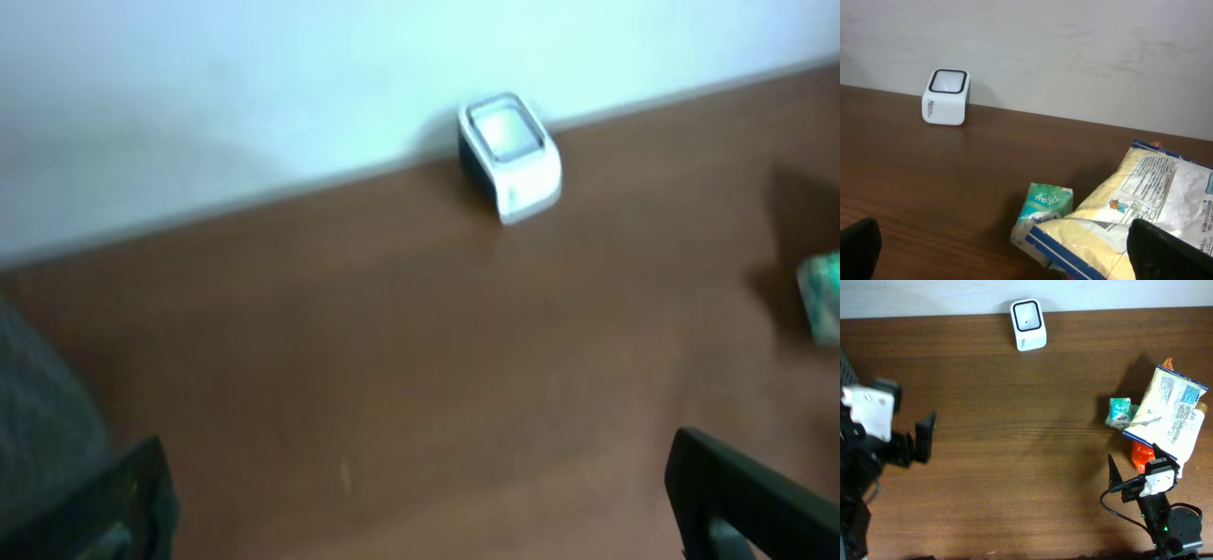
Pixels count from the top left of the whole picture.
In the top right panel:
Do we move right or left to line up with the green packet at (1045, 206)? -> right
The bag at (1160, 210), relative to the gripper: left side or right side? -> right
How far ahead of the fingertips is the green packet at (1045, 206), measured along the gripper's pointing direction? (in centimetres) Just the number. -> 14.3
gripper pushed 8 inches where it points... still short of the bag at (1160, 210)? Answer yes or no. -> No.
